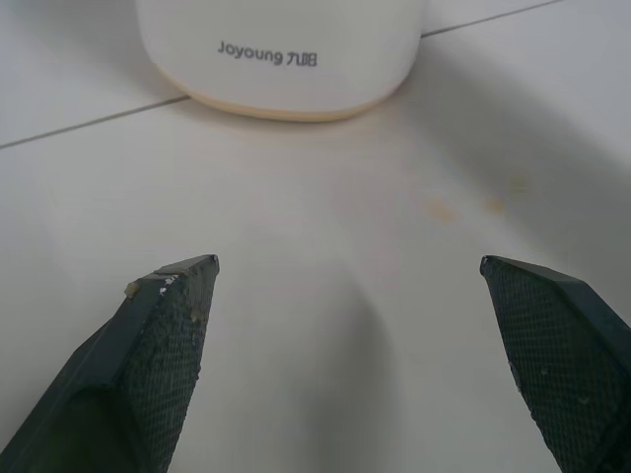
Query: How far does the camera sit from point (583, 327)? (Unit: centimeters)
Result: ~6.5 cm
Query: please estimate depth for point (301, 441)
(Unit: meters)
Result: ~0.106 m
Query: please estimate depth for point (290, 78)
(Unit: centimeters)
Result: ~16.7 cm
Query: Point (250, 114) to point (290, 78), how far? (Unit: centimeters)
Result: ~2.6 cm
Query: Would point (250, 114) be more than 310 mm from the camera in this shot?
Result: no
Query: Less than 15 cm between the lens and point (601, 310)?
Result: yes
